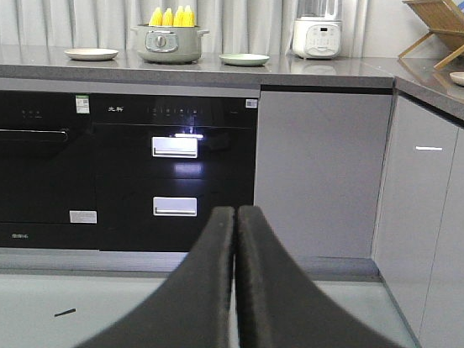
> If you measured both the blender and the pot at pixel (171, 44), which would turn out narrower?
[A] the pot
[B] the blender
A
> Toward which side of the image, left or right, must the blender move to be horizontally centred?
[A] right
[B] left
B
> Is the wooden rack at pixel (440, 13) on the right-hand or left-hand side of the blender in this picture?
[A] right
[B] left
A
> To get to the pot at pixel (171, 44) in this view, which way must the blender slide, left or right?
[A] right
[B] left
B
